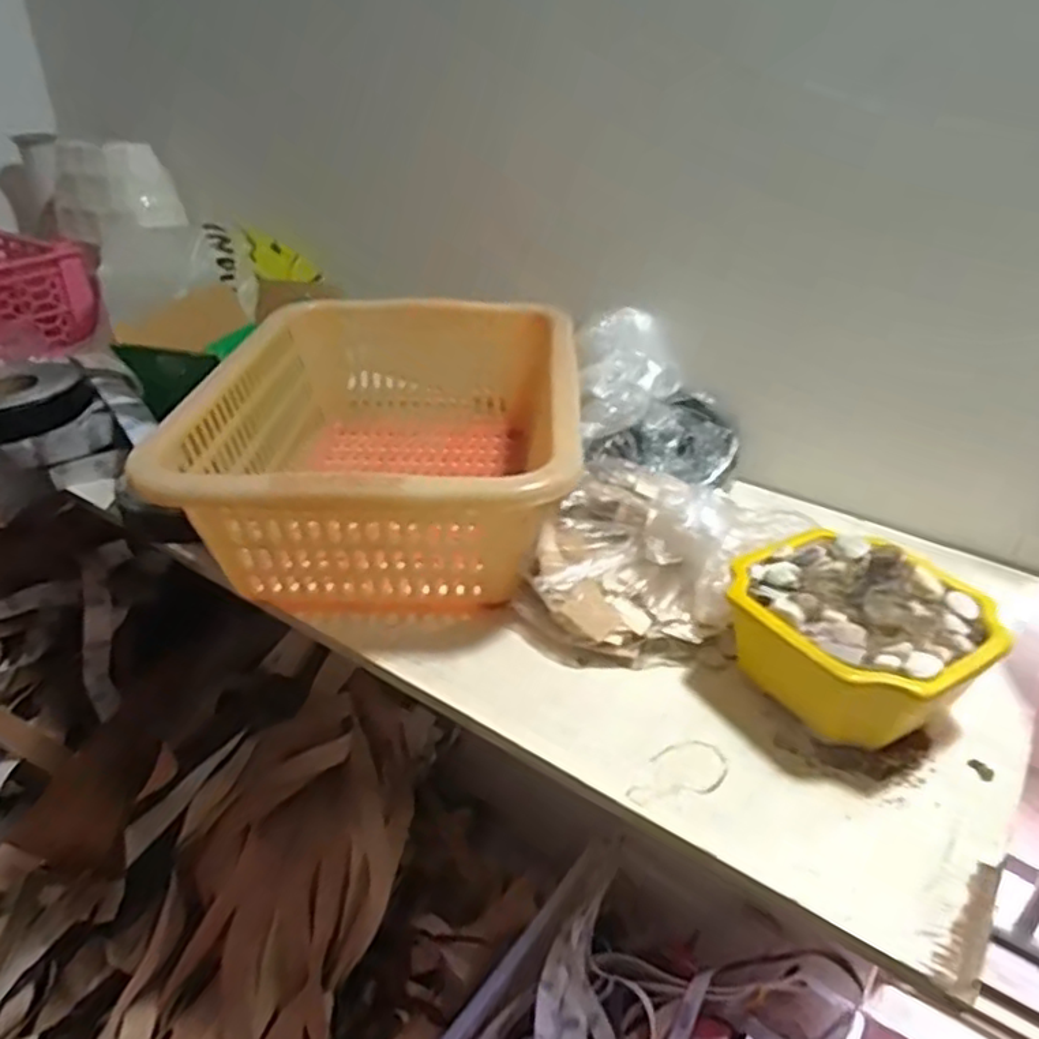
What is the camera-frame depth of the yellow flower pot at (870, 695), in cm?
36.9
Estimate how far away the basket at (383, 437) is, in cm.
50.9
